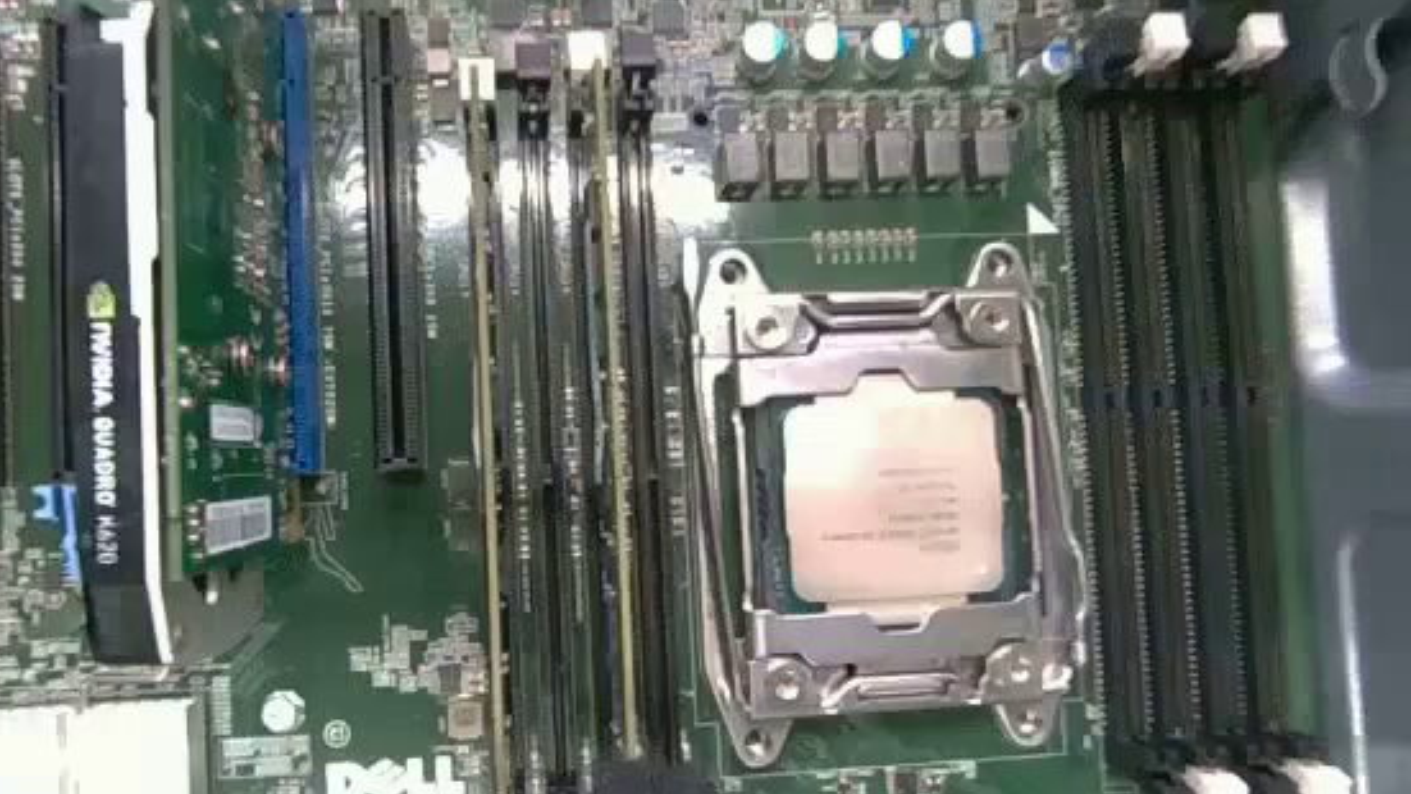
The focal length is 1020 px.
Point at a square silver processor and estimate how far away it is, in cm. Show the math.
Position in the image: (892, 490)
Edge pixels: (880, 374), (905, 598)
Apparent size = sqrt((905 - 880)^2 + (598 - 374)^2) = 225 px
True size ≈ 4.4 cm
Depth = focal length * true size / apparent size = 1020 * 4.4 / 225 = 19.9 cm
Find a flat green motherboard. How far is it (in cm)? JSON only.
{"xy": [413, 636], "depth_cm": 19.9}
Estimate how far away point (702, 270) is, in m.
0.205
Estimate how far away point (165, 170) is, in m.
0.132
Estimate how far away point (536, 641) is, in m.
0.199
